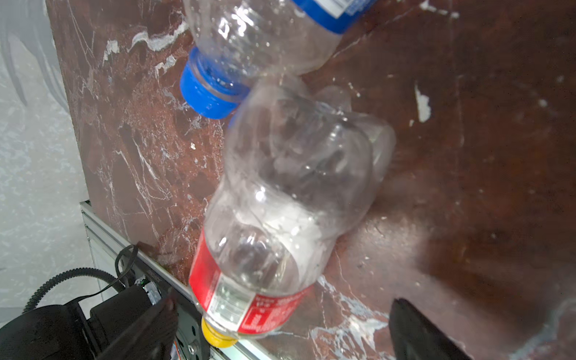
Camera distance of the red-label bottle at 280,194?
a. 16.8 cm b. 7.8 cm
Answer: b
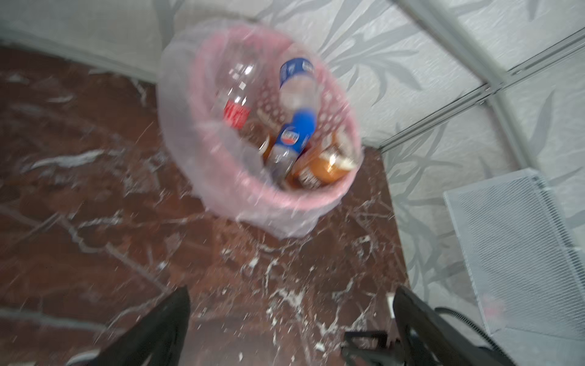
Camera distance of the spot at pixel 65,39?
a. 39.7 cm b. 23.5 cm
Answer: a
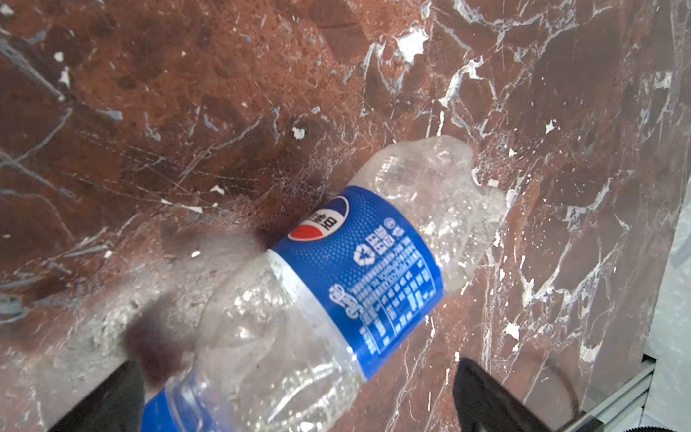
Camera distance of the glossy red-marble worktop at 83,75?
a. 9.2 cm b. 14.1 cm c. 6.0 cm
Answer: a
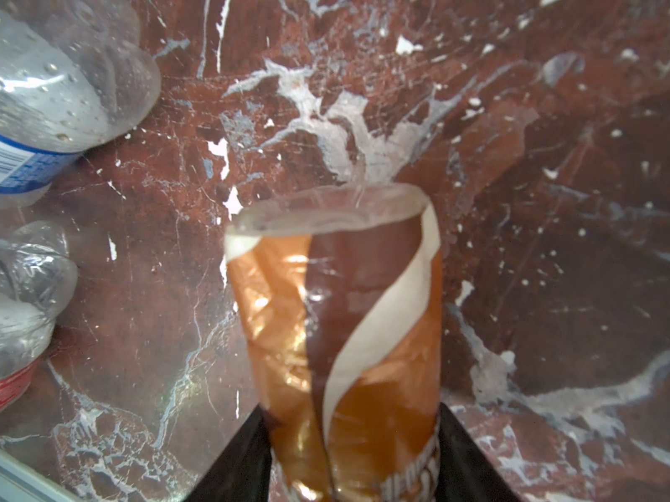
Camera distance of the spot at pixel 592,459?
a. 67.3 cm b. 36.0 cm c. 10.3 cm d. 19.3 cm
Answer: c
